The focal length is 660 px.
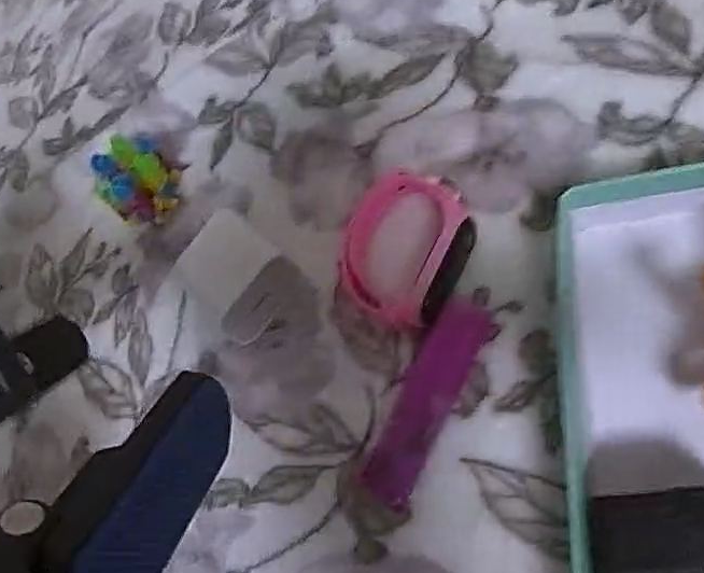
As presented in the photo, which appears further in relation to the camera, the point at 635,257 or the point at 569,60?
the point at 569,60

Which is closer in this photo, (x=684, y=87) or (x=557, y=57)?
(x=684, y=87)

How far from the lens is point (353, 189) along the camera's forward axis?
0.296 meters

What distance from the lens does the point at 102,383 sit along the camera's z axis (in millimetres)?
319

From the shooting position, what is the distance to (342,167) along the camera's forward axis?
302 millimetres

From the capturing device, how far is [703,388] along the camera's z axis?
203mm

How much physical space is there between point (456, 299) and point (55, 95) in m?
0.352

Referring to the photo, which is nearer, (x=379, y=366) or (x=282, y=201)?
(x=379, y=366)

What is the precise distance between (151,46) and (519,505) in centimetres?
35.6

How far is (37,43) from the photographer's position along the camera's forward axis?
488 millimetres

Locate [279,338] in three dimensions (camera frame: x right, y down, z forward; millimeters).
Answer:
(-32, 23, 285)

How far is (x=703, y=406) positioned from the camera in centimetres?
20.1

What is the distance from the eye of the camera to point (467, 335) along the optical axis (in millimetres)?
241

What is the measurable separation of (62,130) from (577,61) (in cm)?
33.6

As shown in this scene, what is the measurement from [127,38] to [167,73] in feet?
0.233

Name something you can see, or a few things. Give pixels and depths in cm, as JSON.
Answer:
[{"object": "teal-rimmed white box", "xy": [572, 393], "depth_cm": 20.0}, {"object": "black block", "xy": [663, 553], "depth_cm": 16.6}, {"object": "purple strap", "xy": [433, 417], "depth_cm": 23.7}]

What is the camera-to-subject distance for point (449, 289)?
25.3 cm

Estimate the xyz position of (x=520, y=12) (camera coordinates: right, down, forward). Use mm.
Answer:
(78, -130, 289)
